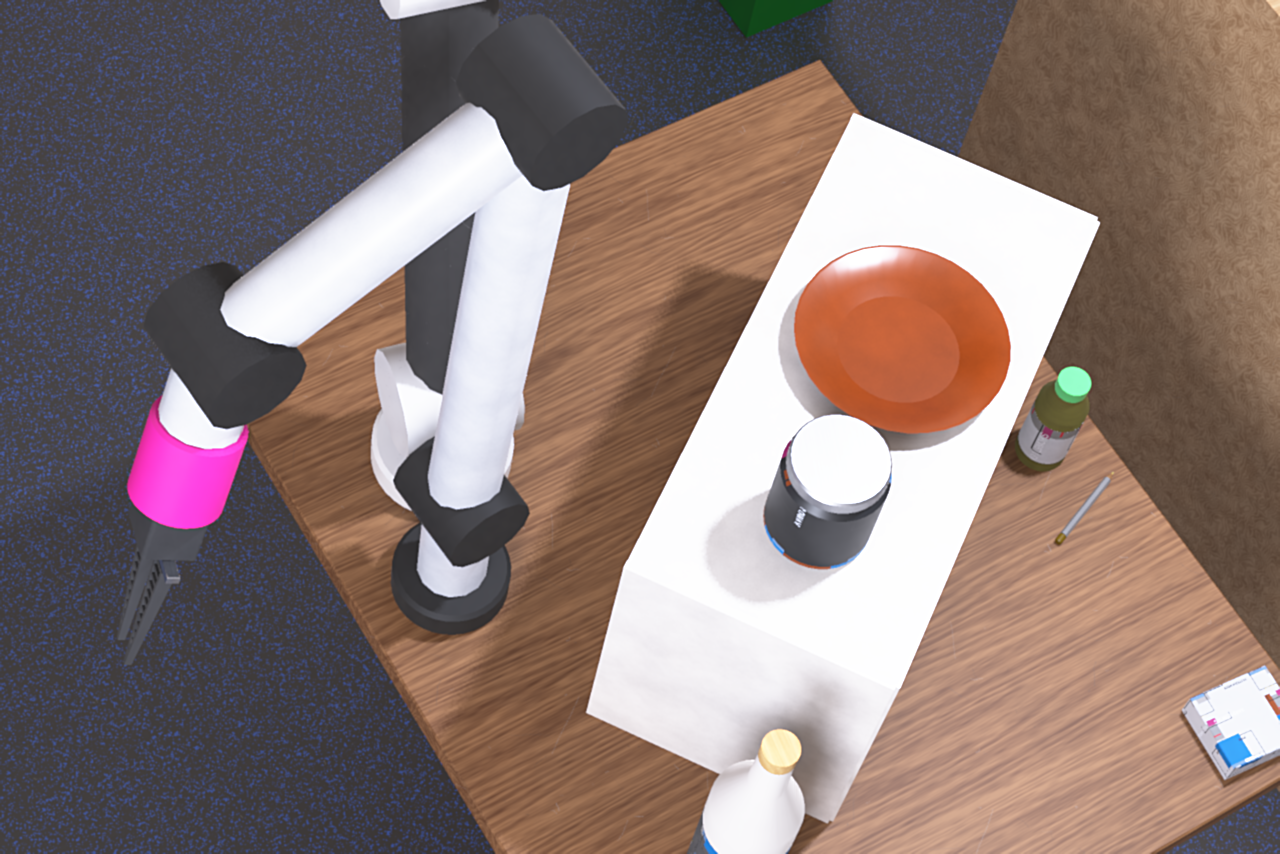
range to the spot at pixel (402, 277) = 2.5 m
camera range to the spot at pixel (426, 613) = 2.3 m
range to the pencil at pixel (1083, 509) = 2.5 m
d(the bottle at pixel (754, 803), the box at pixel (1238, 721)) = 0.5 m
